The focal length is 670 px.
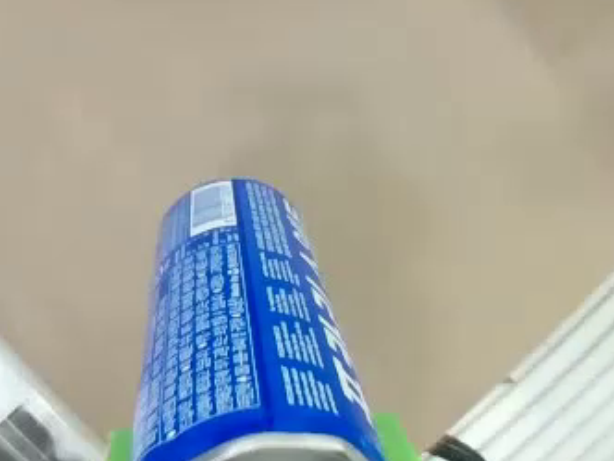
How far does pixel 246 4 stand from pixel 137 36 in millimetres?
77

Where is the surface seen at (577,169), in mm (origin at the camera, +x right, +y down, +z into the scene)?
(195, -45, 455)

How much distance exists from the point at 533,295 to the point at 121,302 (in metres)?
0.29

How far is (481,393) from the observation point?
1.525 feet

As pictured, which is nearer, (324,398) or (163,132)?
(324,398)

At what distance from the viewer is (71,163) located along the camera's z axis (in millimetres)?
434

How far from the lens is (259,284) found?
0.15 meters

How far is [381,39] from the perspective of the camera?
44.0 cm

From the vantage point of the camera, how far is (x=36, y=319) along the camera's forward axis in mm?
441

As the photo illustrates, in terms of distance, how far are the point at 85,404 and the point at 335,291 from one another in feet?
0.64

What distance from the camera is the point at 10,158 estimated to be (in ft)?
1.41

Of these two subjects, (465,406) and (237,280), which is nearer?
(237,280)

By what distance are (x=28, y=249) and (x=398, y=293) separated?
0.26 meters

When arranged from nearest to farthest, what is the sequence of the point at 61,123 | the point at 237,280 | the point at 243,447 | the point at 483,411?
1. the point at 243,447
2. the point at 237,280
3. the point at 61,123
4. the point at 483,411

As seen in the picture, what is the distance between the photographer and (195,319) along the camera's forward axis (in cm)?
14.3

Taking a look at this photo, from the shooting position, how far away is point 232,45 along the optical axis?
0.43m

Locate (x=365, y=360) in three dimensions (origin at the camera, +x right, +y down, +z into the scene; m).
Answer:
(0.041, 0.089, 0.458)

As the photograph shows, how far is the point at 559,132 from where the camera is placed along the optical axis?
452 millimetres

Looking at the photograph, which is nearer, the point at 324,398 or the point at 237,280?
the point at 324,398

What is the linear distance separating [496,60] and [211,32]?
0.643ft

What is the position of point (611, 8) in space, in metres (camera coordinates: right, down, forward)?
(0.228, -0.166, 0.447)

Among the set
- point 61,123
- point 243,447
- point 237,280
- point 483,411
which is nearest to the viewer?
point 243,447

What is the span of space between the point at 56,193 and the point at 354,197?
0.20 metres
